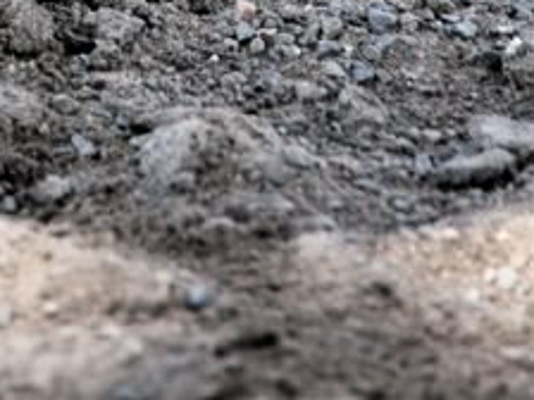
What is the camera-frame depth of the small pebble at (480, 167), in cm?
326.7
